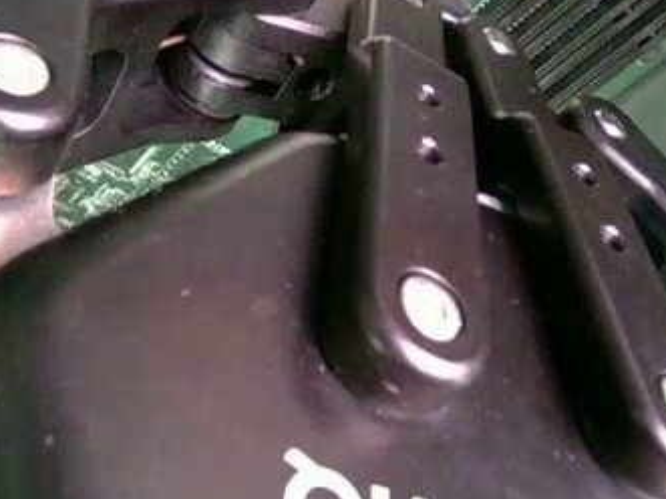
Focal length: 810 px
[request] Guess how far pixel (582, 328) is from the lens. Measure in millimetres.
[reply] Approximately 75 mm
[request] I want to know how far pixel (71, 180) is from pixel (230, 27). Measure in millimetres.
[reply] Approximately 128 mm
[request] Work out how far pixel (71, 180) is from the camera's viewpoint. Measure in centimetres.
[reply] Approximately 21.4 cm
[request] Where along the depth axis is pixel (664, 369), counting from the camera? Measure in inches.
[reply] Approximately 2.8 in
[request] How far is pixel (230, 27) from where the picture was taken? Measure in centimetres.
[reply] Approximately 10.0 cm
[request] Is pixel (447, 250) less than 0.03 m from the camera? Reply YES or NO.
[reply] NO
